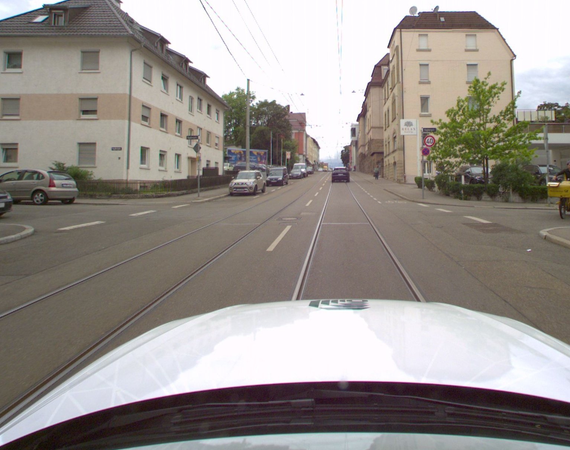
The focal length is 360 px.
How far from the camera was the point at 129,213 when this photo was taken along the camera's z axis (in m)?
13.2

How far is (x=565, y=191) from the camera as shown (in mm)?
9609

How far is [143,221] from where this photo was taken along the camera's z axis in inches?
456

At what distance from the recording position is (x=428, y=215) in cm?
1120

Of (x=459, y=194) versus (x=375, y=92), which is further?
(x=375, y=92)

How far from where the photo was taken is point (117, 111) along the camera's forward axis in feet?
74.7

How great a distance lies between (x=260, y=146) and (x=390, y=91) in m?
36.1

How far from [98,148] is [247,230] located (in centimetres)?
1784

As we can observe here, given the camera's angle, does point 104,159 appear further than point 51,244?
Yes

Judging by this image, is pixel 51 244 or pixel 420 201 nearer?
pixel 51 244

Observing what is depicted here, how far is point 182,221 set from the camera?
11194mm

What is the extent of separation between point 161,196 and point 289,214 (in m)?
10.6

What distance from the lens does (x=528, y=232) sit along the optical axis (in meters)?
7.81

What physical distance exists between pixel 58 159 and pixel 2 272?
20344 millimetres

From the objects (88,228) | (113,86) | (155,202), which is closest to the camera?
(88,228)

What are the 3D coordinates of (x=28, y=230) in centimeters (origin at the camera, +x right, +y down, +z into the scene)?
(-573, 2, 922)

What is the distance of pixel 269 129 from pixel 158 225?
2396 inches

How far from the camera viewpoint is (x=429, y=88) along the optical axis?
3184 centimetres

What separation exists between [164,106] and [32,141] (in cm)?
822

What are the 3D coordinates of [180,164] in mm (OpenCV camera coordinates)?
(-8455, -5123, 31013)

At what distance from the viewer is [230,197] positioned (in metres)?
22.4

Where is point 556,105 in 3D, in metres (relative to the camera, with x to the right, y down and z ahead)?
(39.90, -16.90, 46.07)

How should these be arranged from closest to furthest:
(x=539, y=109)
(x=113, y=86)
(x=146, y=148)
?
(x=113, y=86)
(x=146, y=148)
(x=539, y=109)
